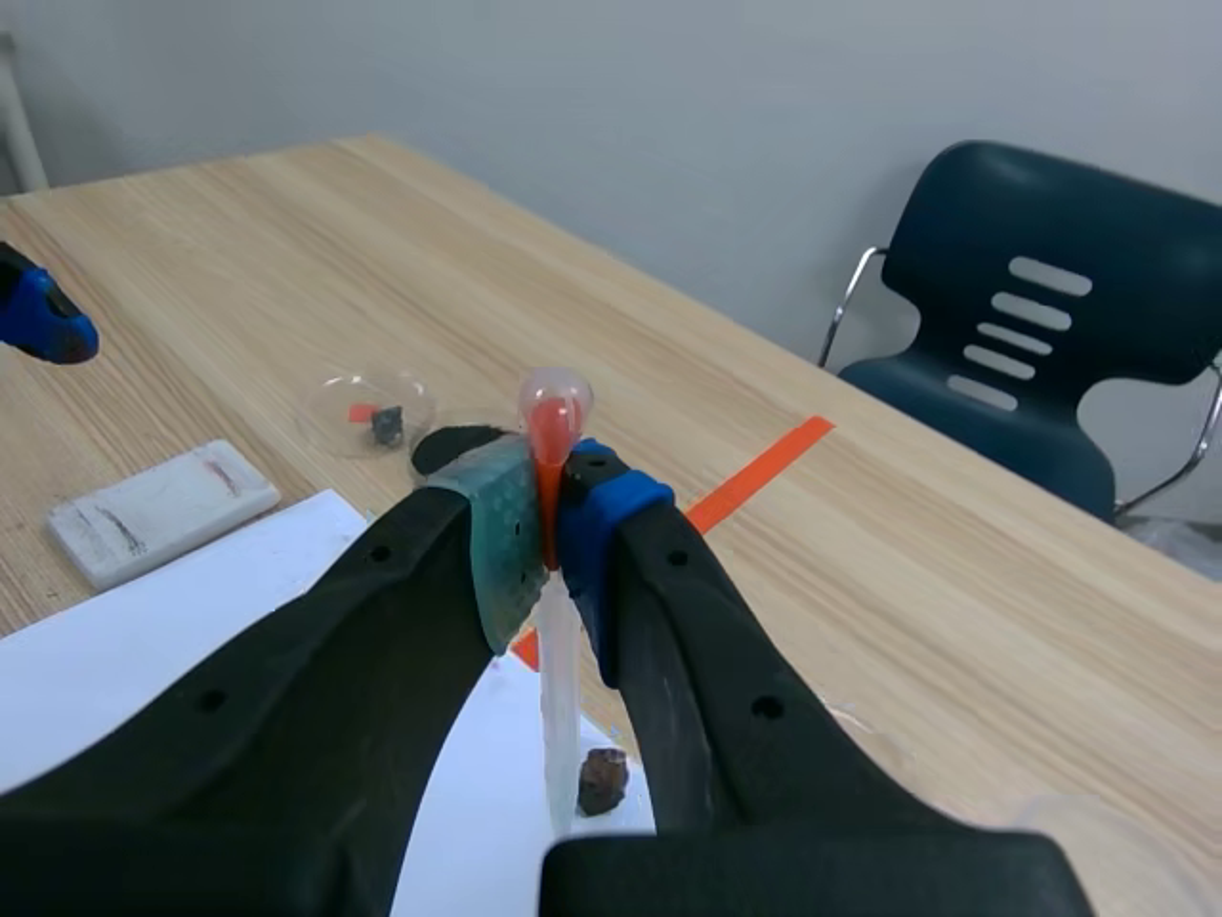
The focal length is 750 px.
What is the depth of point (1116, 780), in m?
0.389
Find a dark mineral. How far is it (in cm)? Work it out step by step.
Pixel: (604, 780)
Endpoints: (604, 749), (604, 812)
Apparent size = 812 - 749 = 63 px
True size ≈ 2.7 cm
Distance from the camera = focal length * true size / apparent size = 750 * 2.7 / 63 = 32.1 cm
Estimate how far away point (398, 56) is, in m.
1.081
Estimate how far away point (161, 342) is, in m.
0.549
